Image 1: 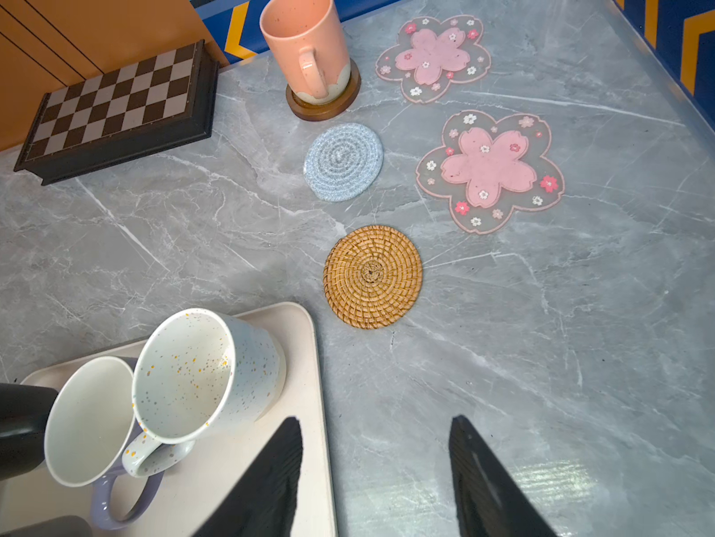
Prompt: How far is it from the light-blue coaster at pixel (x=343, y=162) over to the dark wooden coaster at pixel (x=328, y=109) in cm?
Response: From the light-blue coaster at pixel (x=343, y=162) to the dark wooden coaster at pixel (x=328, y=109) it is 8.7cm.

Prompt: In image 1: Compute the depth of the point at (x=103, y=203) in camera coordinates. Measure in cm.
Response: Measured from the camera, the point at (x=103, y=203) is 47.8cm away.

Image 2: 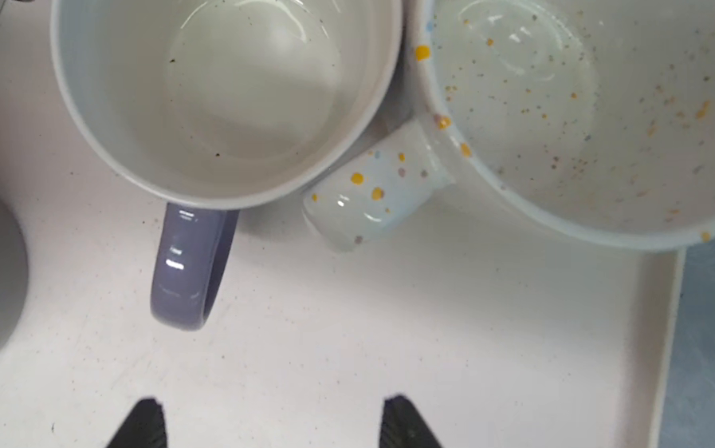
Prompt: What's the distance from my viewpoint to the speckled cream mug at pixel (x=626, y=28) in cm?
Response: From the viewpoint of this photo, the speckled cream mug at pixel (x=626, y=28) is 18.7cm away.

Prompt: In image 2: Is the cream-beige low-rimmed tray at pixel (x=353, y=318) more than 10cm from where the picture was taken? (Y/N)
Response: Y

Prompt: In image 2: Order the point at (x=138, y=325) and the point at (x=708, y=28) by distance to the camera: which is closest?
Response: From the camera's viewpoint, the closer of the point at (x=138, y=325) and the point at (x=708, y=28) is the point at (x=708, y=28).

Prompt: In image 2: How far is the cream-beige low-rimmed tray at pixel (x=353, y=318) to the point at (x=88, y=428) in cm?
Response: The 3D distance between the cream-beige low-rimmed tray at pixel (x=353, y=318) and the point at (x=88, y=428) comes to 10.8cm.

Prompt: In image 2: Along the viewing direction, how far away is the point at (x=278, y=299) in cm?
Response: The range from the camera to the point at (x=278, y=299) is 21.3cm.

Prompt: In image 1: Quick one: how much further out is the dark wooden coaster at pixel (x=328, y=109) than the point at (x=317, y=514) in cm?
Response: Compared with the point at (x=317, y=514), the dark wooden coaster at pixel (x=328, y=109) is farther from the lens by 14.1cm.

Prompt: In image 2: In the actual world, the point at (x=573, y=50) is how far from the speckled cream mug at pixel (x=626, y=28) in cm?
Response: The point at (x=573, y=50) and the speckled cream mug at pixel (x=626, y=28) sit about 2.5cm from each other.

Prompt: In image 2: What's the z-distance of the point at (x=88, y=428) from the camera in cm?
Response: The camera's distance to the point at (x=88, y=428) comes out to 20.8cm.

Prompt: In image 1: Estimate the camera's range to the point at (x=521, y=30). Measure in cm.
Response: The point at (x=521, y=30) lies at roughly 37.8cm from the camera.

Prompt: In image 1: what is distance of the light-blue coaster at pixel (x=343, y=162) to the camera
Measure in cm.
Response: The light-blue coaster at pixel (x=343, y=162) lies at roughly 37.6cm from the camera.

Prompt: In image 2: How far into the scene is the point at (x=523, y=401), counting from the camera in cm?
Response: The depth of the point at (x=523, y=401) is 22.4cm.

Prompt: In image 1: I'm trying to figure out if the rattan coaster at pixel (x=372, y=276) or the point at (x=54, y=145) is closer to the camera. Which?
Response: Looking at the rattan coaster at pixel (x=372, y=276) and the point at (x=54, y=145), the camera sits closer to the rattan coaster at pixel (x=372, y=276).

